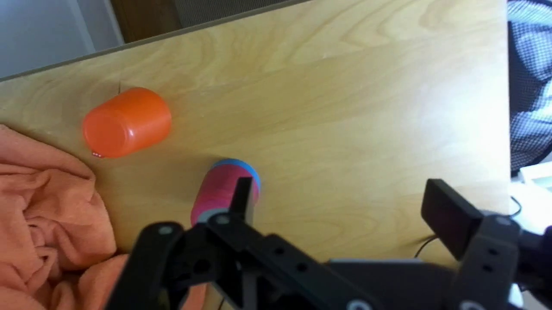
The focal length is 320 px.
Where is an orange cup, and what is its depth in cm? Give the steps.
Pixel: (127, 124)
Opposite edges: (87, 143), (166, 104)
Apparent span = √((166 − 87)² + (143 − 104)²) = 88 px
Real span ≈ 10.1 cm
Depth = focal length × real span / apparent span = 320 × 10.1 / 88 = 36.7 cm
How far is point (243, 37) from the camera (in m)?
0.377
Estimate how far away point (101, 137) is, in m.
0.337
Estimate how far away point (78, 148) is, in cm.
43.6
